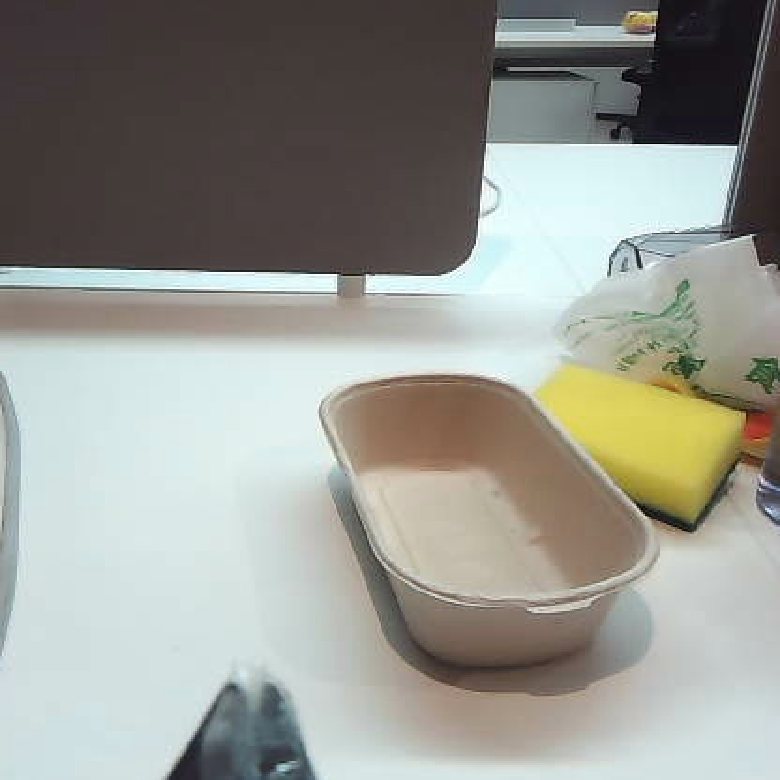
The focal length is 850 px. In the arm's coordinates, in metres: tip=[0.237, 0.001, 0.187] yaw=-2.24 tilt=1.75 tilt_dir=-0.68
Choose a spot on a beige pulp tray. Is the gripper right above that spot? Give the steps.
Beige pulp tray: at (486, 522)
Going straight down, the gripper lands: below the picture
Offset right in the picture: about 0.073 m
Offset up in the picture: about 0.281 m
Picture right, in the arm's axes = (cos(yaw), sin(yaw)) = (cos(-2.24), sin(-2.24)) = (-0.620, -0.784)
Picture up, in the arm's axes = (-sin(yaw), cos(yaw)) = (0.784, -0.620)
Move = offset right * picture right + offset up * picture up = 0.073 * (-0.620, -0.784) + 0.281 * (0.784, -0.620) = (0.175, -0.231) m
Goal = tip + move = (0.237, 0.001) + (0.175, -0.231) = (0.412, -0.230) m
Distance to move = sqrt(0.175^2 + (-0.231)^2) = 0.290 m
Lined up (within 0.02 m)? 0.290 >= 0.02, so no
